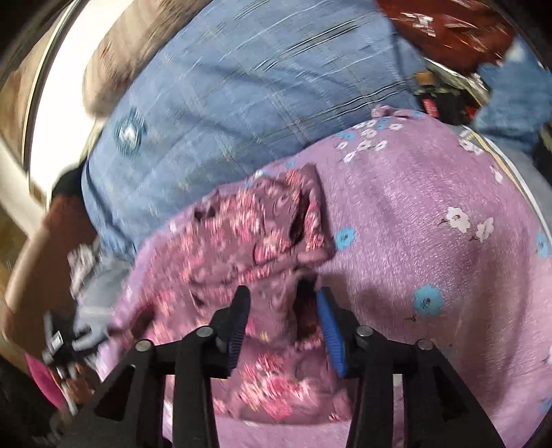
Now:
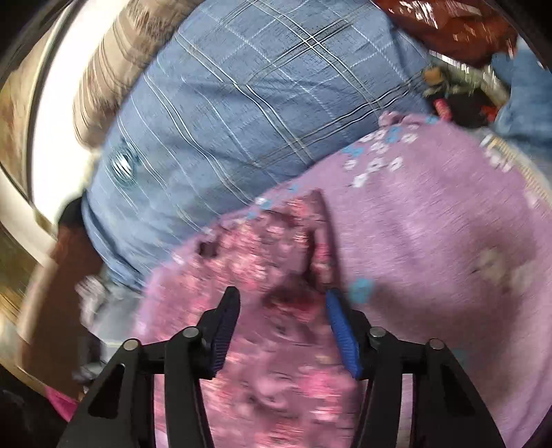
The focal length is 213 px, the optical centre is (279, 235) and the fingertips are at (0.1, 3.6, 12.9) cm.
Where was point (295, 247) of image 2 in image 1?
[288, 203]
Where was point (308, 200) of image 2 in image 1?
[303, 171]
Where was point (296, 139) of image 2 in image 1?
[296, 121]
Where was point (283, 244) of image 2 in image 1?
[278, 202]
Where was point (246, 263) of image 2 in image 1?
[242, 220]
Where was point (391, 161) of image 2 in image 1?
[377, 143]
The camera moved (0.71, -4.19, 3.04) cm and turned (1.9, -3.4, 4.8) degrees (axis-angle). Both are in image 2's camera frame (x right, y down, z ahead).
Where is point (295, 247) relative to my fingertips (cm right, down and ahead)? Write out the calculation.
Match in image 1: (288, 203)
Lens distortion: small
Without the rotation = (288, 203) rotated by (-1.9, 3.4, -4.8) degrees = (298, 209)
Disparity in y = 209 - 247 = -38 px
Pixels from centre = 209 - 235 = -26 px
Depth = (focal length * move down - pixels from centre * move ahead) / disparity = (213 * (-4.19) - (-26) * 3.04) / (-38) = (-892.47 - (-79.04)) / (-38) = -813.43 / (-38) = 21.4 cm
Right of the camera = (x - centre x) * depth / focal length = (295 - 279) * 21.4 / 213 = 1.6 cm
Down from the camera = (y - centre y) * depth / focal length = (247 - 235) * 21.4 / 213 = 1.2 cm
Offset = (right, down, depth) - fingertips = (1.6, 1.2, 21.4) - (0.1, 3.6, 12.9) = (1.5, -2.4, 8.5) cm
Between the fingers? no
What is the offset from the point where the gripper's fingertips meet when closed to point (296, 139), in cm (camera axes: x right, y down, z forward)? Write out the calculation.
Match in image 1: (296, 121)
Lens distortion: too large to triangulate
Depth by eye ≈ 31.7 cm
Right of the camera ≈ 2.9 cm
Down from the camera ≈ -15.5 cm
Offset = (right, down, depth) - fingertips = (2.9, -15.5, 31.7) - (0.1, 3.6, 12.9) = (2.8, -19.1, 18.8) cm
Between the fingers? no
